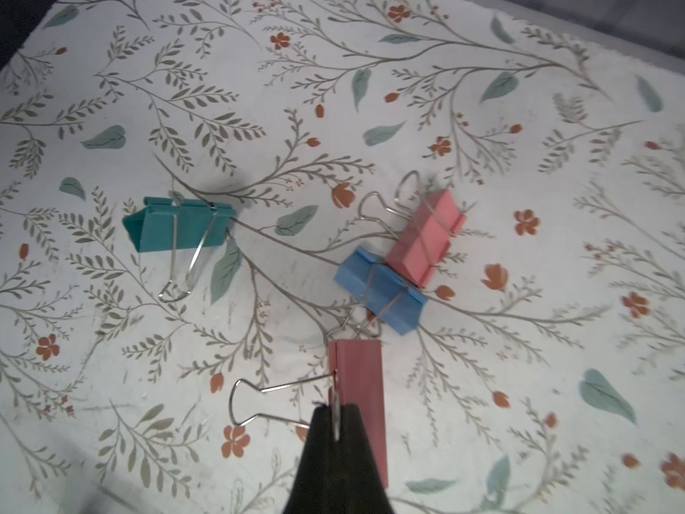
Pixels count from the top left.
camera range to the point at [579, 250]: 18.2 centimeters
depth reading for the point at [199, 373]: 16.6 centimeters
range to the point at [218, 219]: 16.8 centimeters
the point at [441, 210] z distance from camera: 17.2 centimeters
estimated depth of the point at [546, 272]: 17.9 centimeters
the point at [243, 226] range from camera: 18.6 centimeters
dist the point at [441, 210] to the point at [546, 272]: 7.4 centimeters
